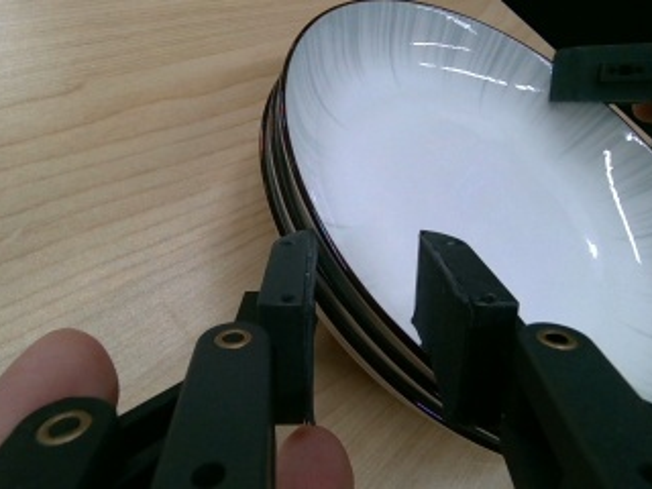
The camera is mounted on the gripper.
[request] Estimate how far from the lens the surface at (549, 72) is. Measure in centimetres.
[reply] 20.7 centimetres
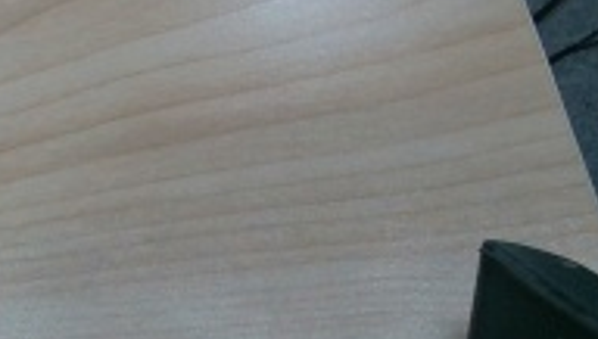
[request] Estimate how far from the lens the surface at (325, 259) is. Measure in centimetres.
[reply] 12.1 centimetres
